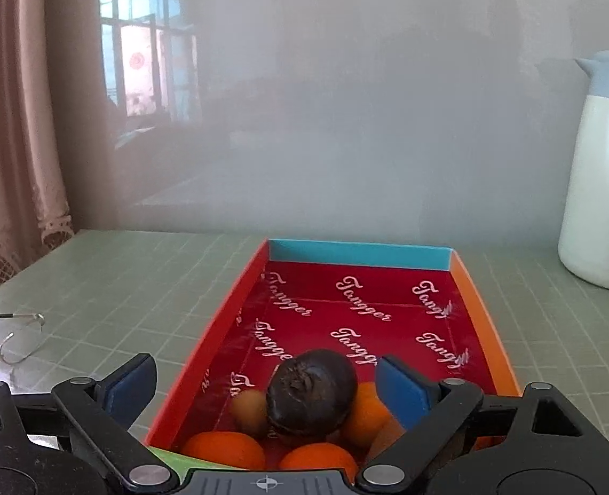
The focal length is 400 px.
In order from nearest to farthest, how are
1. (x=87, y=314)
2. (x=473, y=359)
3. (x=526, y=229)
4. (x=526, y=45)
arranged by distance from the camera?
(x=473, y=359) → (x=87, y=314) → (x=526, y=45) → (x=526, y=229)

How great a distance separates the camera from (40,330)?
12.09 inches

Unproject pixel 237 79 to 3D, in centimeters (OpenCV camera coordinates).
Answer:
(-8.7, -22.6, 50.0)

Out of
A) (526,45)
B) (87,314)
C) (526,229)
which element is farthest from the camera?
(526,229)

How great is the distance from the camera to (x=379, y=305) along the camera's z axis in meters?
0.356

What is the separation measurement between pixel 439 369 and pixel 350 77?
0.367 m

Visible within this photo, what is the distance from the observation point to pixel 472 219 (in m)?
0.505

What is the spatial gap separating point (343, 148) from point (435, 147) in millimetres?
120

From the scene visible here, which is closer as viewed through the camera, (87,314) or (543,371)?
(543,371)

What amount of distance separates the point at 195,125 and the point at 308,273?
0.305 meters

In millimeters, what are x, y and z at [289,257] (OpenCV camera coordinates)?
(-14, 9, 356)

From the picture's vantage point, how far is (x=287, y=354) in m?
0.290

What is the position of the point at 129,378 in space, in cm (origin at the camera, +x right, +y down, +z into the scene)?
(-5.4, 4.1, 11.1)

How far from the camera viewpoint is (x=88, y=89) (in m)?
0.539

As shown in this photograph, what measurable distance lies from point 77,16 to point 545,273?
30.41 inches

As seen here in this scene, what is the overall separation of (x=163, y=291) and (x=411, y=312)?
24.0 cm

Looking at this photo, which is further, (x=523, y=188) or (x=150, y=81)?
(x=150, y=81)

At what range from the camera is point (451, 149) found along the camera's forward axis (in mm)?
480

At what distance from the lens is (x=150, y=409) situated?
0.757ft

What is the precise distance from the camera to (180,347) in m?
0.299

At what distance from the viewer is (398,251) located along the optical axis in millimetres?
342

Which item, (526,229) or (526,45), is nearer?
(526,45)

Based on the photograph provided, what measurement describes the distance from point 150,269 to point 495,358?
14.33 inches
